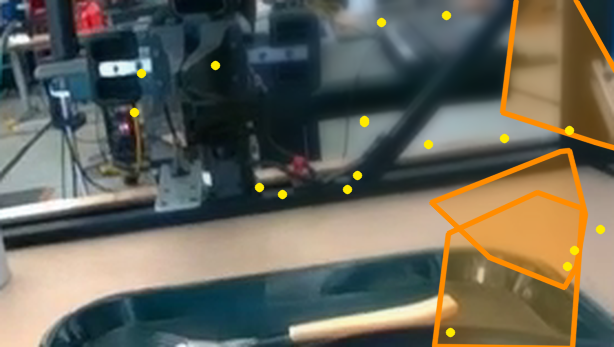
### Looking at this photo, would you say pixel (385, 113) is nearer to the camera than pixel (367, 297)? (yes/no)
No.

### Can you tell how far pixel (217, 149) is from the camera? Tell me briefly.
From the lens, pixel (217, 149) is about 76.3 centimeters away.

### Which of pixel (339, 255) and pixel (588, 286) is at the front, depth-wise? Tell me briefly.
Of pixel (588, 286) and pixel (339, 255), the one nearer the lens is pixel (588, 286).

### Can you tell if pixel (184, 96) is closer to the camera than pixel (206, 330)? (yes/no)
No.

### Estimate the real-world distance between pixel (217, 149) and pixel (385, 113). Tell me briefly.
As the crow flies, pixel (217, 149) to pixel (385, 113) is 45.2 centimeters.

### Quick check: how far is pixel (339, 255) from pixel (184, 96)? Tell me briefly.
From pixel (339, 255) to pixel (184, 96) it is 23.0 centimeters.

